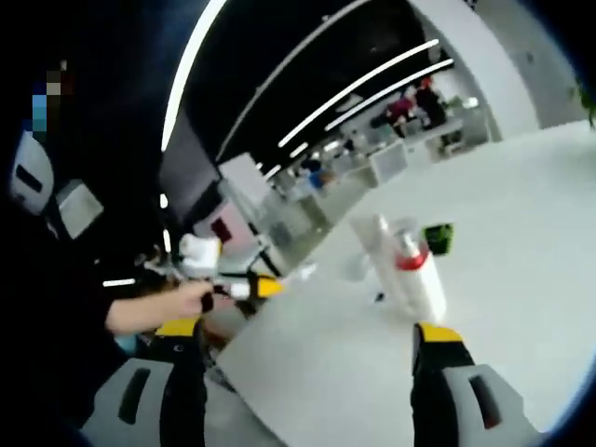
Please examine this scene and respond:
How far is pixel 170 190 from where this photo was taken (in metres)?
0.83

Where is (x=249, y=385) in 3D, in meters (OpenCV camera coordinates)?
(-0.131, 0.324, 0.317)

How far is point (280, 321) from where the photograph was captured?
489 millimetres

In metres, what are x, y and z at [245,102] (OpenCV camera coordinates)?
(-1.152, -2.323, 2.811)

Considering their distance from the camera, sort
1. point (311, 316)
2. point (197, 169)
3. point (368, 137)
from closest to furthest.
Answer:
point (311, 316)
point (197, 169)
point (368, 137)

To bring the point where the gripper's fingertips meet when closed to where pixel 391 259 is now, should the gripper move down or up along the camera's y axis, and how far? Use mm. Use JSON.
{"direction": "up", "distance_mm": 23}

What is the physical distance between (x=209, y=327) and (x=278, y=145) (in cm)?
473.5

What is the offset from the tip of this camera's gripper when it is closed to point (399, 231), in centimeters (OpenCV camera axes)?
(8.8, -5.8, 8.0)

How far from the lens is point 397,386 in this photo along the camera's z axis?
0.18 metres

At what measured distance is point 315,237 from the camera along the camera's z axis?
11.720 ft

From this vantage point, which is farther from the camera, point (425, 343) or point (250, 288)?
point (250, 288)

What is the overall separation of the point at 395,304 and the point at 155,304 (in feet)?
1.44

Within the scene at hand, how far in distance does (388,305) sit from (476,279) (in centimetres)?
16.8

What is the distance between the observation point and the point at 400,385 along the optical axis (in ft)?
0.59

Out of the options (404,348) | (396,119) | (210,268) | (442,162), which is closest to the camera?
(404,348)

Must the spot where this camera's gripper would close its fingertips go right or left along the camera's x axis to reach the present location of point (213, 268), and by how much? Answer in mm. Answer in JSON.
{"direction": "left", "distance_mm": 179}

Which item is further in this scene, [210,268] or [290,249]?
[290,249]

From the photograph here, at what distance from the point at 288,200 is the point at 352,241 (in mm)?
3363

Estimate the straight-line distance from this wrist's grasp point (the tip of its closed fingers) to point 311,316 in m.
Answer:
0.34

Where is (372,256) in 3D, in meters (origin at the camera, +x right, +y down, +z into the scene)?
(0.085, 0.032, 0.263)

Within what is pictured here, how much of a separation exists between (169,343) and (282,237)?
4.27 metres

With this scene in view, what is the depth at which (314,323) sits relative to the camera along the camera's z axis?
410 millimetres

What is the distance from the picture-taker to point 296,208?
3.92m

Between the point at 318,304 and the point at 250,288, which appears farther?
the point at 318,304

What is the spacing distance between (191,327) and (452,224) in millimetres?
513

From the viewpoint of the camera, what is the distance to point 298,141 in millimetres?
4787

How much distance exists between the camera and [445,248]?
1.136 ft
